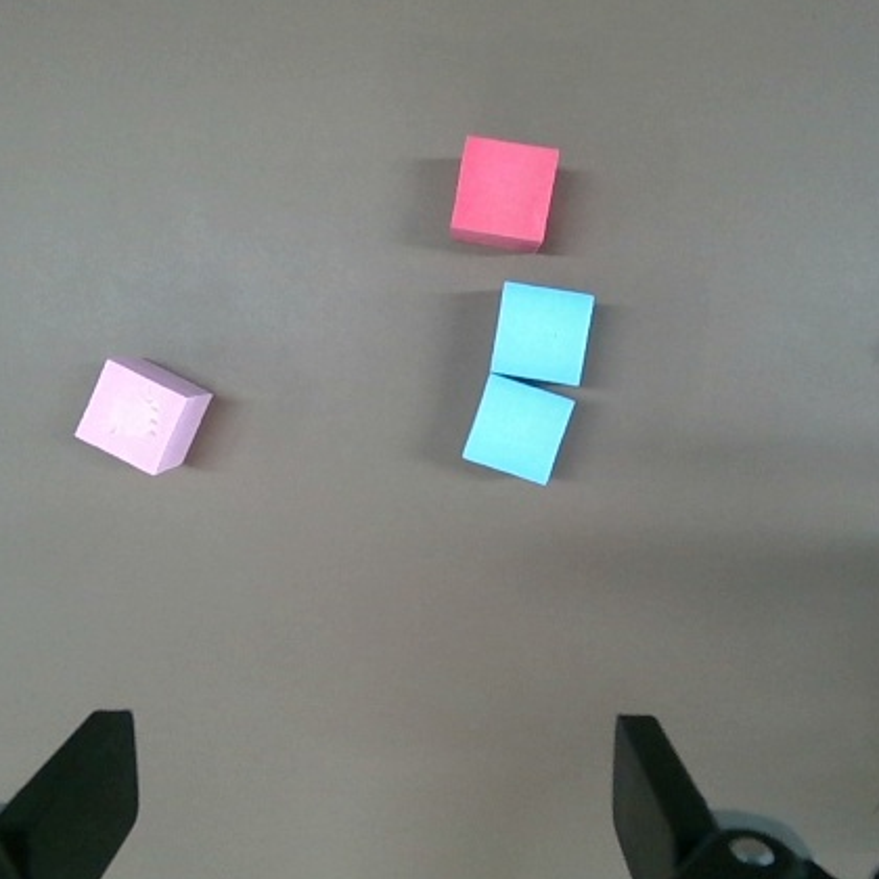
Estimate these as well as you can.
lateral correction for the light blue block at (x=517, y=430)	right
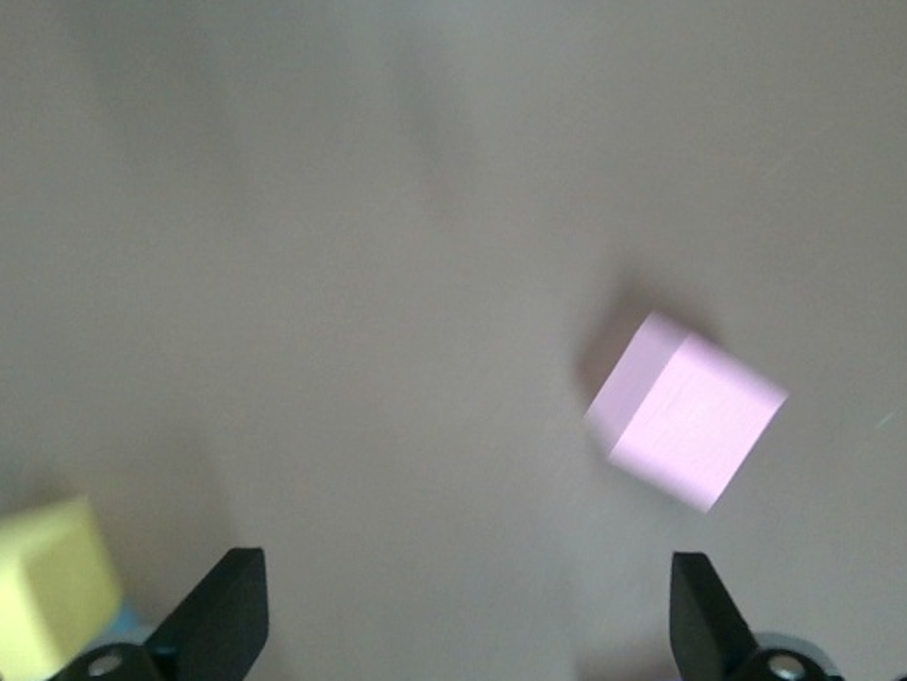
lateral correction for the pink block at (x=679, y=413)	right
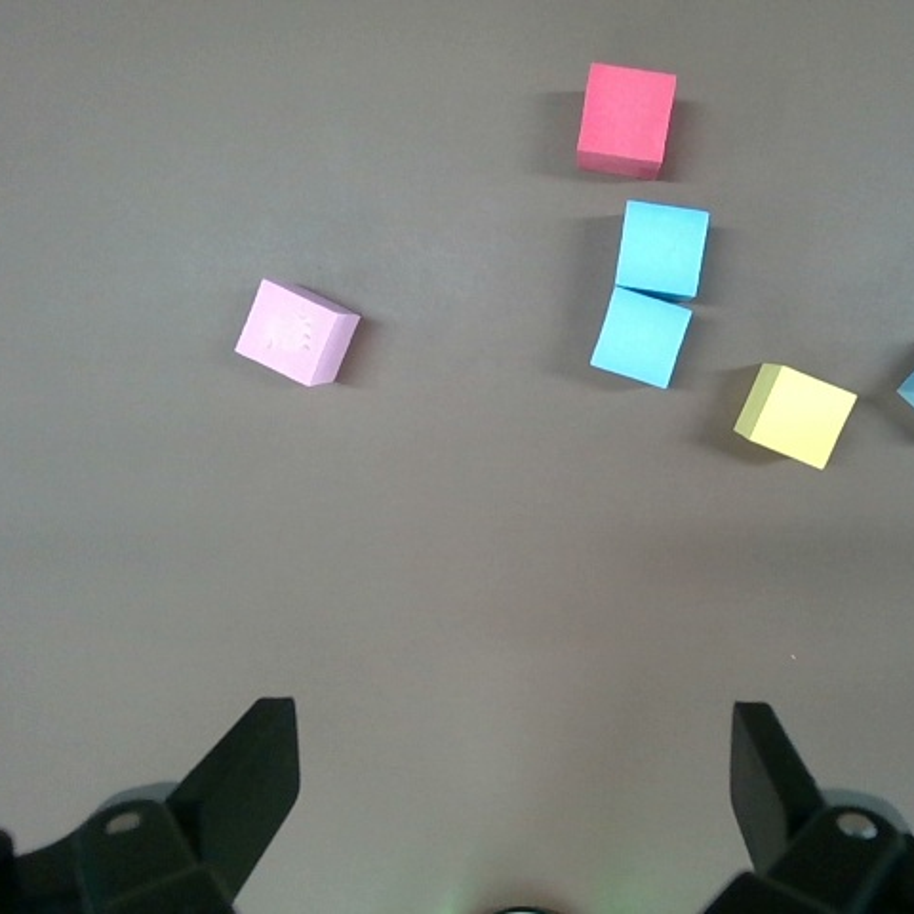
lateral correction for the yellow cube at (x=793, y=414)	right
